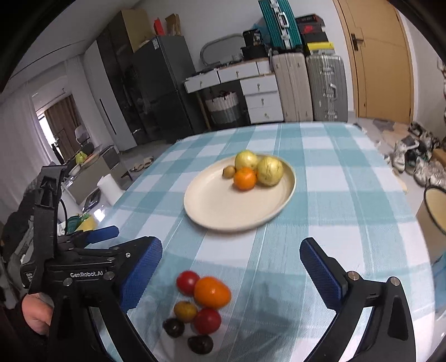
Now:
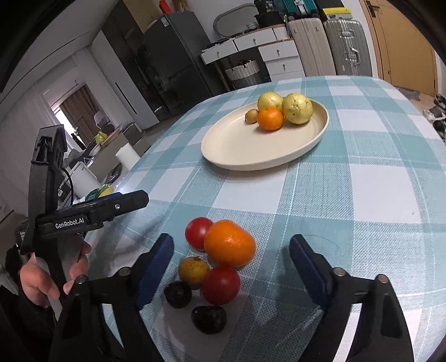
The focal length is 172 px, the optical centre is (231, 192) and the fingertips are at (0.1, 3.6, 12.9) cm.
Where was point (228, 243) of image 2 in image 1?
[212, 294]
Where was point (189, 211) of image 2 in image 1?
[175, 260]
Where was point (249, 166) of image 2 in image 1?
[225, 228]
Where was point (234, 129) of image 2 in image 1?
[212, 184]
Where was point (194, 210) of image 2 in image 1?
[179, 260]
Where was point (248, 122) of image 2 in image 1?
[225, 176]
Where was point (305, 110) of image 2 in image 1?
[276, 175]
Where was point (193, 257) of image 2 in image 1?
[185, 302]
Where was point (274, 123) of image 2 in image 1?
[248, 184]
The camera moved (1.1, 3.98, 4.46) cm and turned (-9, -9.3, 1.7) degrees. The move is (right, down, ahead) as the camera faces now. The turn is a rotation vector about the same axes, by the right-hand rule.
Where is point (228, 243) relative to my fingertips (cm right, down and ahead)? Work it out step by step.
Same point in image 1: (212, 294)
Lens distortion: too large to triangulate
Depth by eye: about 11.2 cm
Right of the camera = (x - centre x) * depth / focal length = (228 - 231) * 11.2 / 172 = -0.2 cm
Down from the camera = (y - centre y) * depth / focal length = (243 - 192) * 11.2 / 172 = 3.3 cm
From the fingertips = (right, down, depth) - fingertips = (-0.2, 3.3, 11.2) - (0.1, 3.6, 12.9) = (-0.3, -0.3, -1.7) cm
Is that point where the fingertips would close? yes
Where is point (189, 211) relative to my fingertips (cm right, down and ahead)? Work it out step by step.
Same point in image 1: (175, 260)
Lens distortion: too large to triangulate
Depth by eye: about 20.1 cm
Right of the camera = (x - centre x) * depth / focal length = (189 - 231) * 20.1 / 172 = -4.9 cm
Down from the camera = (y - centre y) * depth / focal length = (211 - 192) * 20.1 / 172 = 2.2 cm
From the fingertips = (right, down, depth) - fingertips = (-4.9, 2.2, 20.1) - (0.1, 3.6, 12.9) = (-5.0, -1.4, 7.2) cm
Is that point where the fingertips would close? no
